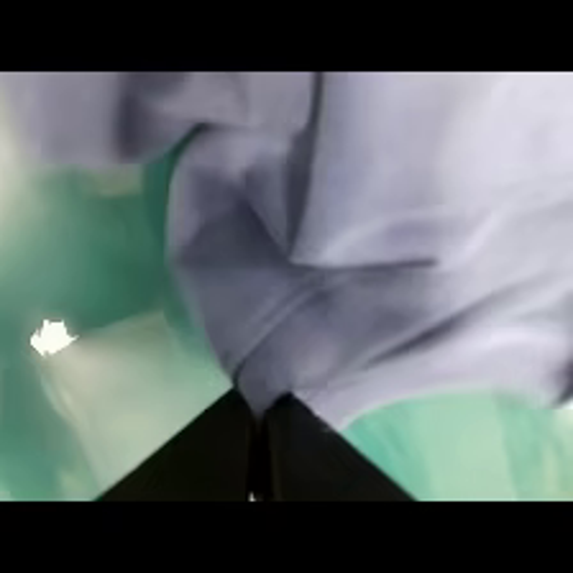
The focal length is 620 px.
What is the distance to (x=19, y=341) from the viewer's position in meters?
0.191

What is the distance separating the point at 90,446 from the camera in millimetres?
213

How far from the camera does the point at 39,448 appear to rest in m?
0.207

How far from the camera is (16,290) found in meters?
0.185

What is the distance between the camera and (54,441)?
0.682 feet

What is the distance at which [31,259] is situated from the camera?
18.3 centimetres

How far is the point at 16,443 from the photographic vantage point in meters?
0.203

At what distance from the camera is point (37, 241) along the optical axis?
0.182 m
